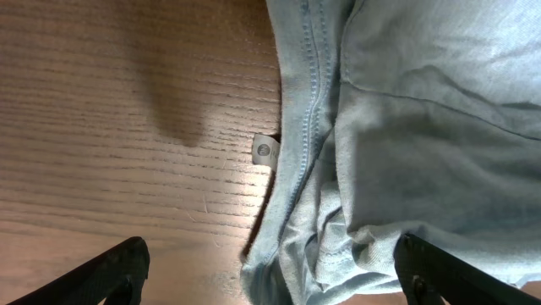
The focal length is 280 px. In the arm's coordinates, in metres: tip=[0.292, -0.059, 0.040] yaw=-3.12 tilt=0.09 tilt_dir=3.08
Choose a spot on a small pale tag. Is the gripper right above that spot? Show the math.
Small pale tag: pixel (265, 148)
Where the gripper would land: (261, 172)
Gap right in the image ≈ 0.001 m
Gap up in the image ≈ 0.014 m
Image right, in the arm's axes = (cos(yaw), sin(yaw)) = (cos(-3.12), sin(-3.12)) = (-1.000, -0.022)
Image up, in the arm's axes = (-sin(yaw), cos(yaw)) = (0.022, -1.000)
Move = gap right × image right + gap up × image up = 0.001 × (-1.000, -0.022) + 0.014 × (0.022, -1.000) = (-0.001, -0.014) m
Target = tip + move = (0.292, -0.059) + (-0.001, -0.014) = (0.291, -0.073) m
Distance to move = √((-0.001)² + (-0.014)²) = 0.014 m
Lined up (within 0.02 m)? 0.014 < 0.02, so yes
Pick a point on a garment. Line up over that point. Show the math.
Garment: pixel (410, 152)
Where the gripper would land: (261, 172)
Gap right in the image ≈ 0.067 m
Gap up in the image ≈ 0.018 m
Image right, in the arm's axes = (cos(yaw), sin(yaw)) = (cos(-3.12), sin(-3.12)) = (-1.000, -0.022)
Image up, in the arm's axes = (-sin(yaw), cos(yaw)) = (0.022, -1.000)
Move = gap right × image right + gap up × image up = 0.067 × (-1.000, -0.022) + 0.018 × (0.022, -1.000) = (-0.067, -0.019) m
Target = tip + move = (0.292, -0.059) + (-0.067, -0.019) = (0.225, -0.078) m
Distance to move = √((-0.067)² + (-0.019)²) = 0.070 m
Lined up to begin with (within 0.02 m)? 0.070 ≥ 0.02, so no
